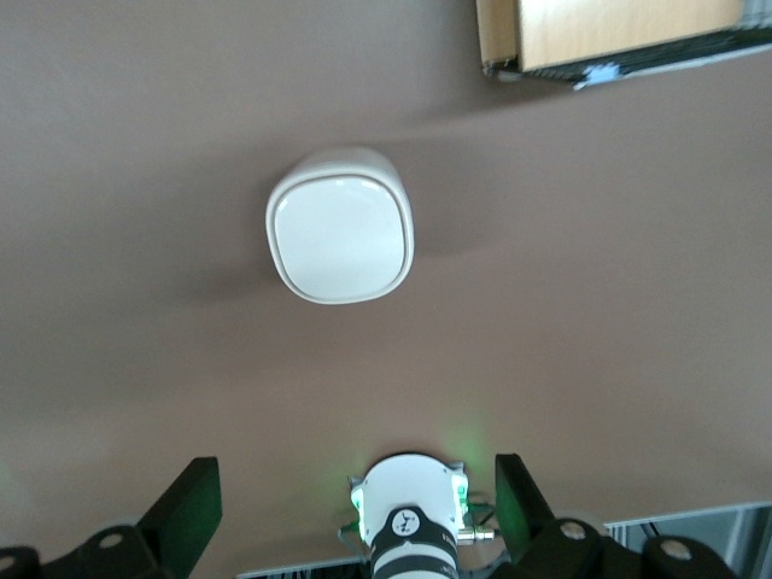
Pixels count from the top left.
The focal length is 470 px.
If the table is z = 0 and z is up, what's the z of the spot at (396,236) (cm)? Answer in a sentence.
It's 14.0 centimeters up.

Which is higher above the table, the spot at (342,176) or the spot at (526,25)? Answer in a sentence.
The spot at (526,25) is higher.

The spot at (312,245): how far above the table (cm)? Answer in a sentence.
Its height is 14.0 centimeters.

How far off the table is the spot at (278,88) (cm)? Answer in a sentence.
It's 0.0 centimeters up.

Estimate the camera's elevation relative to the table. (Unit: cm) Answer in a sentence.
The camera is at 54.2 centimeters.

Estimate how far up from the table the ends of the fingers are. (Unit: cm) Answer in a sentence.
The tips are 42.7 centimeters up.

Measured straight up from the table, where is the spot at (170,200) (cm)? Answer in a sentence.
It's 0.0 centimeters up.

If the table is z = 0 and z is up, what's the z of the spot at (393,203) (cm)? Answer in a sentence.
It's 13.9 centimeters up.

